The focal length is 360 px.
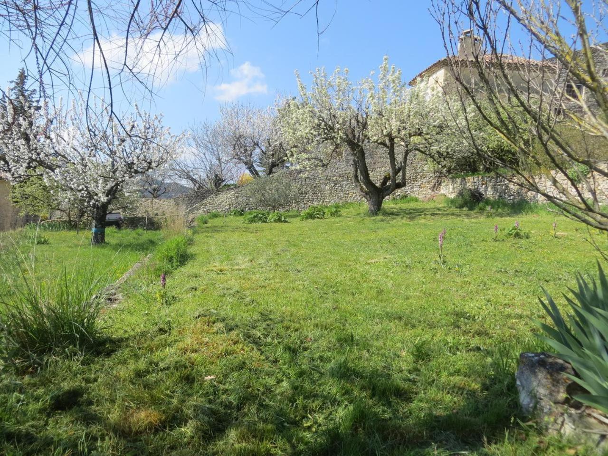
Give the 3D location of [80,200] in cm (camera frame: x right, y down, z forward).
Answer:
(-791, -96, 1280)

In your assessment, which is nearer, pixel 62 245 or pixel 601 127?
pixel 601 127

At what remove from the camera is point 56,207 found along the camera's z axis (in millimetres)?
14266

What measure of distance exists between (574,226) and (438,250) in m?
4.88

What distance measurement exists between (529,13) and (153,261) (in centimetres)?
656

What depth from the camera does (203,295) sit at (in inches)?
175

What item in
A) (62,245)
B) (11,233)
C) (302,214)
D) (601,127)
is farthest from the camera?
(302,214)

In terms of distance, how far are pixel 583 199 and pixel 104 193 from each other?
40.9ft

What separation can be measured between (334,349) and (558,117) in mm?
2357

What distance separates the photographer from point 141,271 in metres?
5.96

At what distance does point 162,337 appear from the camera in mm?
3131

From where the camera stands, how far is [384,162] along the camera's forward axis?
23.7m

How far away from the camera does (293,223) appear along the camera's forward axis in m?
15.9

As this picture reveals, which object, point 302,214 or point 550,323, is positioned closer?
point 550,323

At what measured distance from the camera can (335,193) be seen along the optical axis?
2403cm

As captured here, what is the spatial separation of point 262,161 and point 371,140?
17.2 meters

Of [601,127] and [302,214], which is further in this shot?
[302,214]

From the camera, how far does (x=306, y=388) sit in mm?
2494

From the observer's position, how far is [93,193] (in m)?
12.0

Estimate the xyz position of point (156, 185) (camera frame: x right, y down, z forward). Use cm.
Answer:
(-1399, -405, 3453)

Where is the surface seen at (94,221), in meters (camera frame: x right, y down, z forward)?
(-6.77, -0.22, 11.72)

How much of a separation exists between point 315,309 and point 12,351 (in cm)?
260

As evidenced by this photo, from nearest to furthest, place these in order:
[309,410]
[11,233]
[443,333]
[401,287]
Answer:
[309,410] → [443,333] → [11,233] → [401,287]
